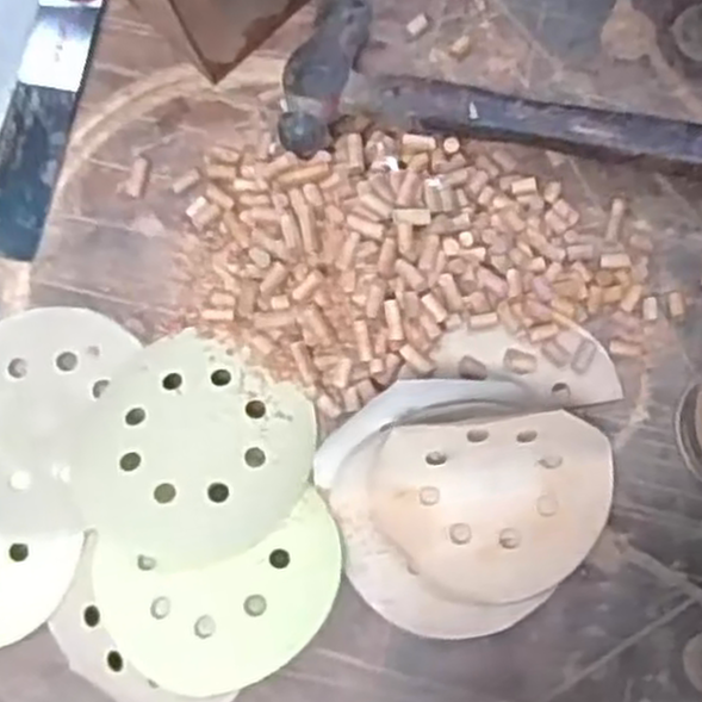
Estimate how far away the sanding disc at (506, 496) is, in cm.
46.0
